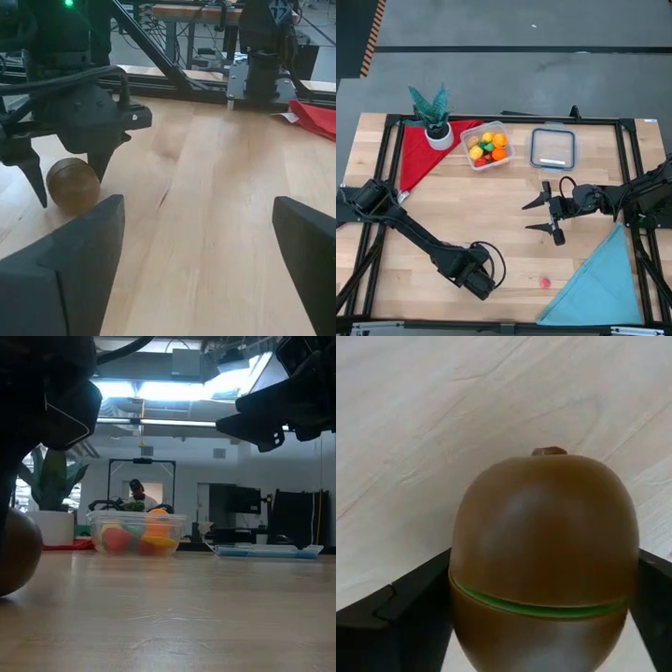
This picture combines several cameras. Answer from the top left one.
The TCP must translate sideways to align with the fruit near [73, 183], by 10.6 centimetres to the left.
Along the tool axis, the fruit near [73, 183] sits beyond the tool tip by 17.9 centimetres.
